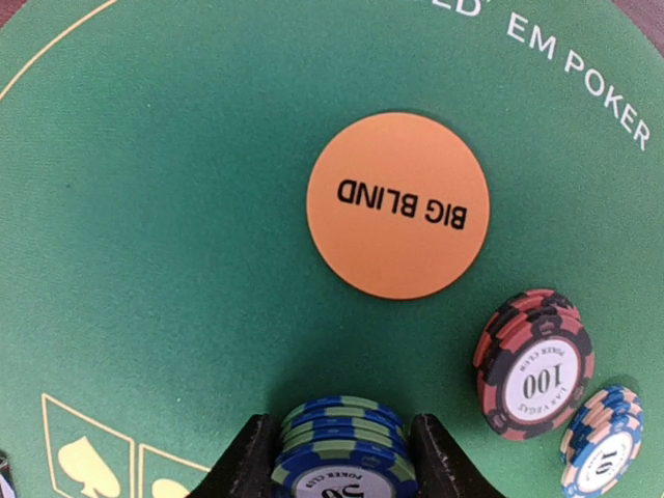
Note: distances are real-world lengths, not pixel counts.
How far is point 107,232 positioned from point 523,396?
0.425 feet

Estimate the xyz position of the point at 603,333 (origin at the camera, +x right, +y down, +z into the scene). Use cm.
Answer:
(9.5, 3.1, 9.8)

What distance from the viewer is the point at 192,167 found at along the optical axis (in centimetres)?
8.9

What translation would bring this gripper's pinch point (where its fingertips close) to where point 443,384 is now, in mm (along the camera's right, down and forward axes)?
(30, -14, 4)

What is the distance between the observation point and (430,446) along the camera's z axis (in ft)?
0.247

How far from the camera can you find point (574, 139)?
93mm

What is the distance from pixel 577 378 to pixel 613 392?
38 mm

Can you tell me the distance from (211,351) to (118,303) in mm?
32

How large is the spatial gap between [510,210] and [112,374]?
0.436 ft

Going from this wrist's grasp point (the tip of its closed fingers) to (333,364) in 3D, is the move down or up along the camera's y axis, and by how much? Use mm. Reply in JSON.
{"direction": "up", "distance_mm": 22}

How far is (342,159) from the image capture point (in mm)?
88

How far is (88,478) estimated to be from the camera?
94mm

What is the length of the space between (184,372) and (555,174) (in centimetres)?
12.7

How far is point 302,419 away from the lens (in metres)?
0.087

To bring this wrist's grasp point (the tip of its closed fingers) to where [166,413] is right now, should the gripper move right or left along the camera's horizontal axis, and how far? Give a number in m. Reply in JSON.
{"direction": "left", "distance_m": 0.055}

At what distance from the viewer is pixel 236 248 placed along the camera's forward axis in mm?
91

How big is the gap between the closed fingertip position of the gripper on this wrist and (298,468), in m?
0.022

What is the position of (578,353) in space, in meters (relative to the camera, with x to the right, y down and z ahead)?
(0.071, 0.031, 0.083)

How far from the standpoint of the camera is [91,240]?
89 millimetres

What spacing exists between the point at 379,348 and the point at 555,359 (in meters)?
0.052

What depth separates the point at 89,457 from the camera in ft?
0.308

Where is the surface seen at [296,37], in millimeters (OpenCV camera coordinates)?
(-12, -59, 88)
